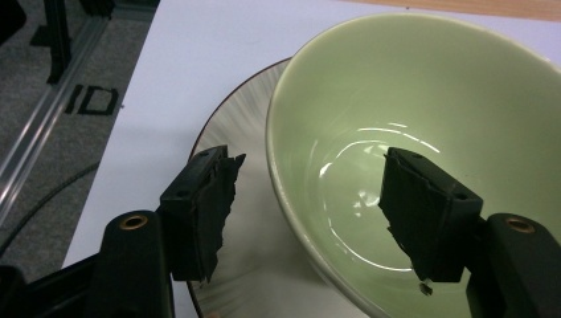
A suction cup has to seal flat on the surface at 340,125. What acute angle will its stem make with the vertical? 63°
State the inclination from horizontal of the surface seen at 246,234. 21°
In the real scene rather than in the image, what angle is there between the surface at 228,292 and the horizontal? 43°
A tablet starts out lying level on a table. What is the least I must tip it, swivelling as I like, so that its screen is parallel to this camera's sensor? 28°
